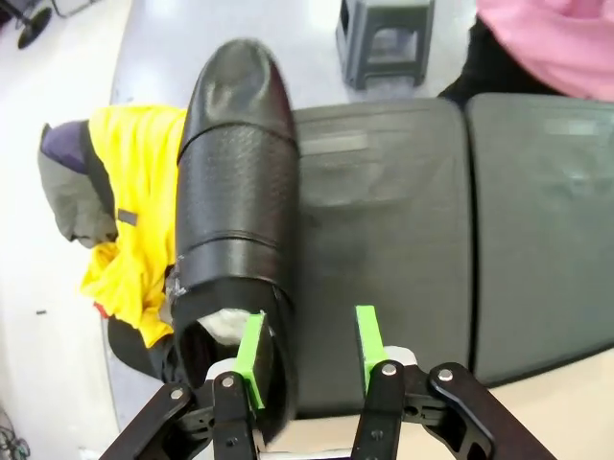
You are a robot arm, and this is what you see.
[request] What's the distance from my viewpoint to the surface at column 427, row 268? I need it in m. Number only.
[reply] 0.254
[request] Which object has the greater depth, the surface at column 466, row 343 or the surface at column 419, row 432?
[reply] surface at column 419, row 432
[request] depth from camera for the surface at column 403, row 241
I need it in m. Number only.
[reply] 0.252
